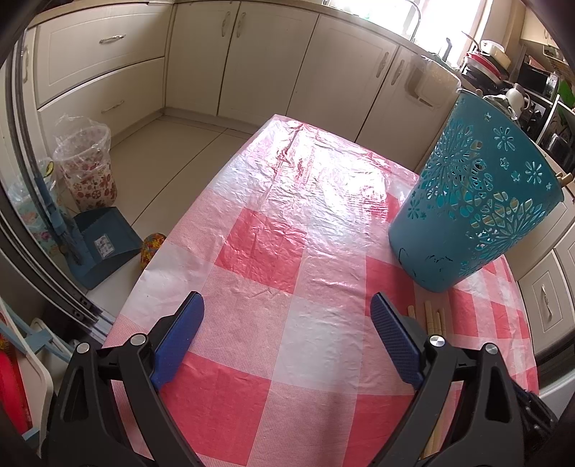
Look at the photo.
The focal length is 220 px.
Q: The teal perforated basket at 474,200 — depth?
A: 4.3 in
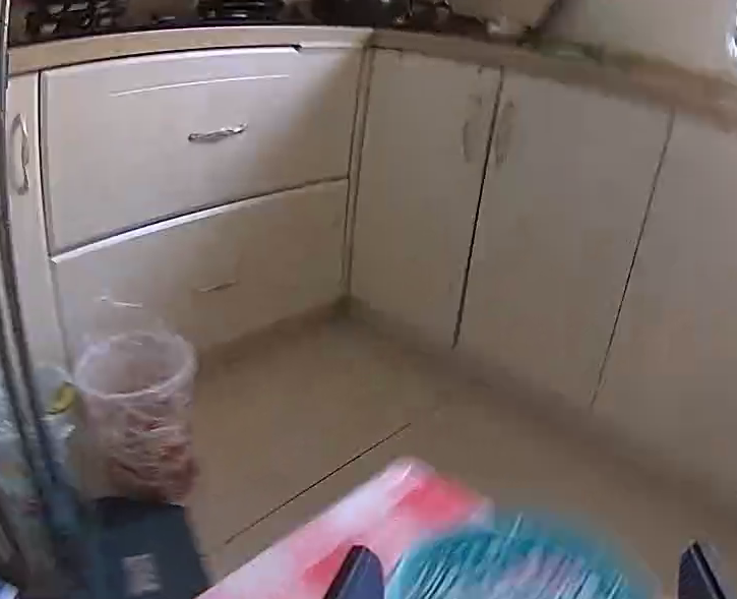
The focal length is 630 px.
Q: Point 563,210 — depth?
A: 46.8 in
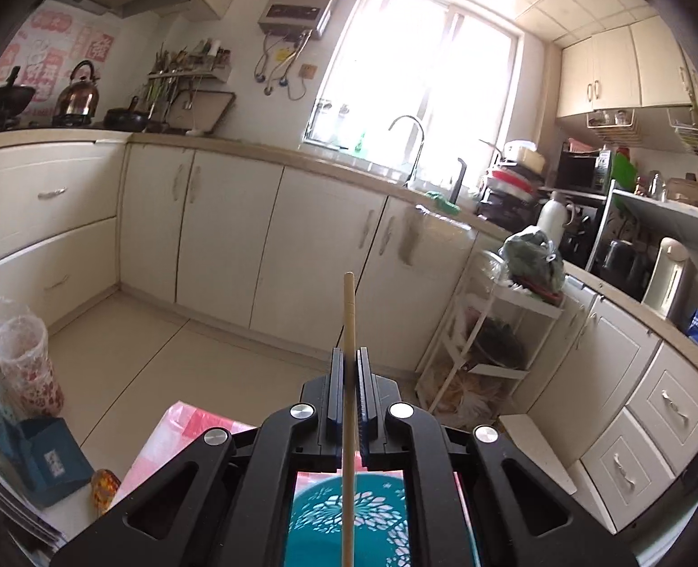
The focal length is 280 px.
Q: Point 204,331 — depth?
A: 42.5 in
